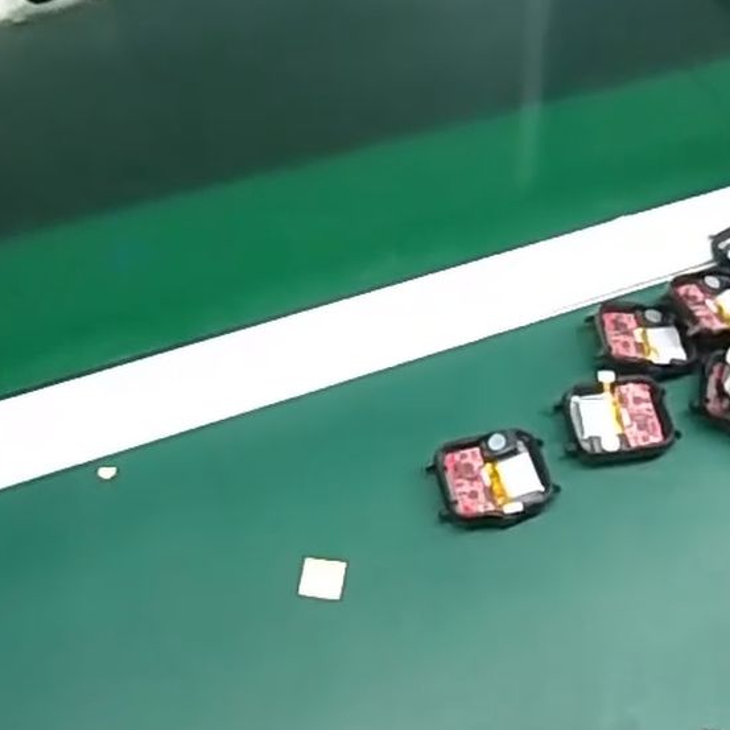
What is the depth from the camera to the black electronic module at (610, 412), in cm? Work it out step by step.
Edge pixels: (563, 418), (670, 418)
True size across the line of sight: about 4.6 cm
Size in pixels = 670 - 563 = 107 px
Focal length: about 960 px
Distance from the camera = focal length * true size / size in pixels = 960 * 4.6 / 107 = 41.3 cm
